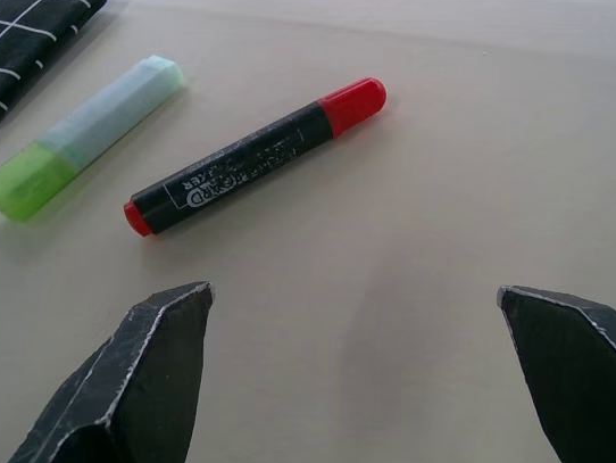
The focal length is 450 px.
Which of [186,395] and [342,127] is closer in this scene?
[186,395]

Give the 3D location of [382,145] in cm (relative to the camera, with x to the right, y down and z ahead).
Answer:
(3.3, -3.8, 19.8)

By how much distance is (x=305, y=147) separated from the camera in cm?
19.8

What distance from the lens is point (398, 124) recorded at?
203mm

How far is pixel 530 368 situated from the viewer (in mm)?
87

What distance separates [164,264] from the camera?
0.181 metres

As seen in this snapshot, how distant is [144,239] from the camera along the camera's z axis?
0.192 meters

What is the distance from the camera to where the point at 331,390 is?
0.133m

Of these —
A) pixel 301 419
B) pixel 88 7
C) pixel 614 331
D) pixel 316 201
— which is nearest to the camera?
pixel 614 331

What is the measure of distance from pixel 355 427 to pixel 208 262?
0.086 metres

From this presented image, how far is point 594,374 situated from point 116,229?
0.183 metres

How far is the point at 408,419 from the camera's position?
12.3cm

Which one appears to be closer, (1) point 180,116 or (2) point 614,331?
(2) point 614,331

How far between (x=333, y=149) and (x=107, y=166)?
11.0cm

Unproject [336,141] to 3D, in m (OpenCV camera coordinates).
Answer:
(0.013, -0.040, 0.204)

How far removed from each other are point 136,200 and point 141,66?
0.096 m

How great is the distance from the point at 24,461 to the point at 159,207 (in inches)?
5.50

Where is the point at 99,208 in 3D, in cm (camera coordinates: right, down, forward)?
(-9.4, -1.0, 20.5)

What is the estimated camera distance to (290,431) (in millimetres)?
127

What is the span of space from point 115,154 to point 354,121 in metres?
0.118

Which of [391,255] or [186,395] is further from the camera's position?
[391,255]

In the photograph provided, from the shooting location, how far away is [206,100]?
0.774ft

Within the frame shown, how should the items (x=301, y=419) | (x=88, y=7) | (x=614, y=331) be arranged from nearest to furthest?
(x=614, y=331)
(x=301, y=419)
(x=88, y=7)
